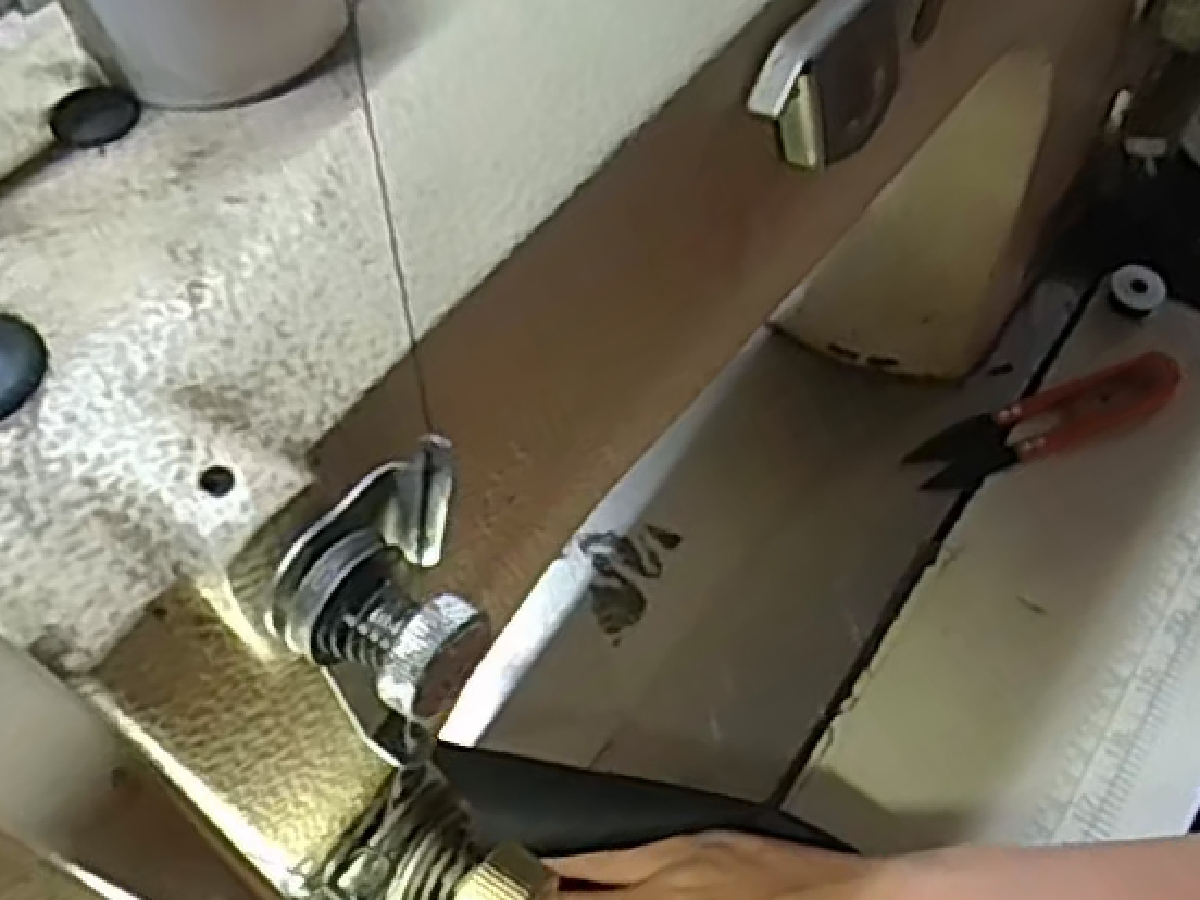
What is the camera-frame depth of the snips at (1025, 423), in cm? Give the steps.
Edge pixels: (906, 468), (1177, 366)
Actual size across the view ≈ 10.2 cm
Size in pixels = √((1177 − 906)² + (468 − 366)²) = 290 px
Focal length ≈ 1230 px
Distance = focal length × actual size ÷ size in pixels = 1230 × 10.2 ÷ 290 = 43.3 cm
